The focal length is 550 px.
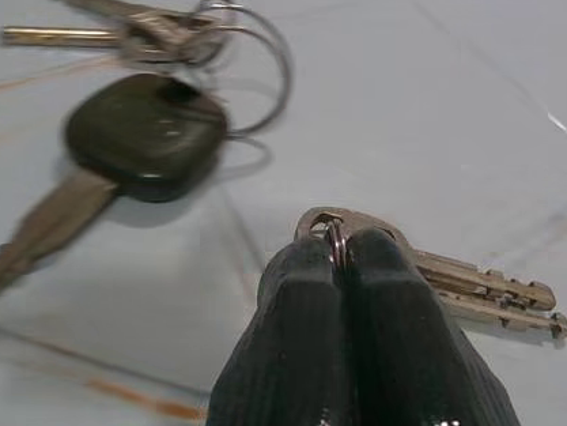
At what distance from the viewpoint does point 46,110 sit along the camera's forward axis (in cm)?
13.3

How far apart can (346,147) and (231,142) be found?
28 mm

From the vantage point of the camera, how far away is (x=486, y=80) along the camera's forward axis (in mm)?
167

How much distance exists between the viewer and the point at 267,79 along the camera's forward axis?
15.1 cm

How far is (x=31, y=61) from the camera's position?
5.71 inches

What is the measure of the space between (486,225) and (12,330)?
99 mm

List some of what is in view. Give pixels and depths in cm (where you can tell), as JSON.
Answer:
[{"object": "black-headed key", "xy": [144, 138], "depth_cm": 11.7}, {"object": "ring", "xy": [288, 70]}]

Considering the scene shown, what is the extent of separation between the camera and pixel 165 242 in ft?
0.362

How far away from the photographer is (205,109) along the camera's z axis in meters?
0.125

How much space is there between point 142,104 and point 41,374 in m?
0.061

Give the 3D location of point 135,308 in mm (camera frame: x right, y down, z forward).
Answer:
(-27, 17, 100)

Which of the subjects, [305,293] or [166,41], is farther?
[166,41]

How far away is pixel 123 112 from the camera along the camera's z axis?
0.122 m

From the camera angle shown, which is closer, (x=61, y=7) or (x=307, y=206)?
(x=307, y=206)

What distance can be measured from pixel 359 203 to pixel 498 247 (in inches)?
1.25

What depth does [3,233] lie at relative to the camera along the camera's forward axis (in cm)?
10.7

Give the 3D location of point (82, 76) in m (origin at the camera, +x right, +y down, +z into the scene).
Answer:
(-0.052, -0.035, 0.143)

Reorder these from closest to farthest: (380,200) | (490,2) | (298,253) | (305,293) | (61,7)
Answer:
(305,293) → (298,253) → (380,200) → (61,7) → (490,2)
